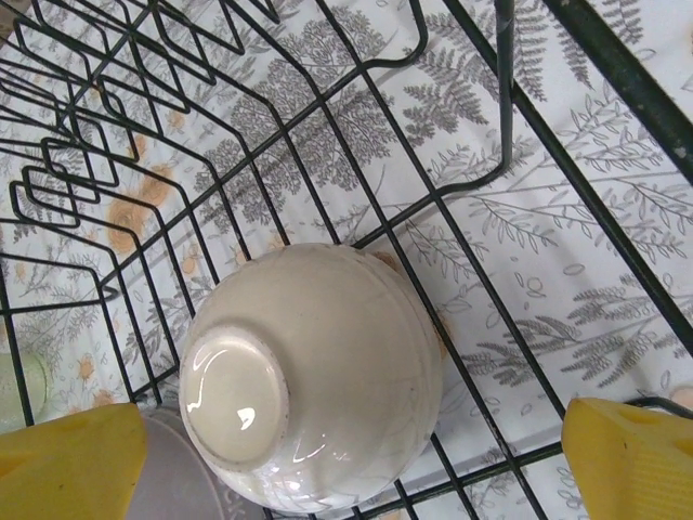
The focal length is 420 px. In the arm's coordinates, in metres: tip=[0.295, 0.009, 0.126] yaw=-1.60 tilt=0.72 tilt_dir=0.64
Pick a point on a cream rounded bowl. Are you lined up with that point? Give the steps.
Cream rounded bowl: at (311, 378)
Going straight down, the gripper lands at: (438, 377)
Offset right in the image ≈ -0.023 m
Offset up in the image ≈ 0.005 m
Image right, in the arm's axes = (cos(yaw), sin(yaw)) = (cos(-1.60), sin(-1.60)) = (-0.029, -1.000)
Image up, in the arm's axes = (-sin(yaw), cos(yaw)) = (1.000, -0.029)
Move = offset right · image right + offset up · image up = -0.023 · (-0.029, -1.000) + 0.005 · (1.000, -0.029) = (0.006, 0.023) m
Target = tip + move = (0.295, 0.009) + (0.006, 0.023) = (0.301, 0.032) m
Distance to move = √(0.006² + 0.023²) = 0.024 m
Lined up (within 0.02 m)? 0.024 ≥ 0.02, so no
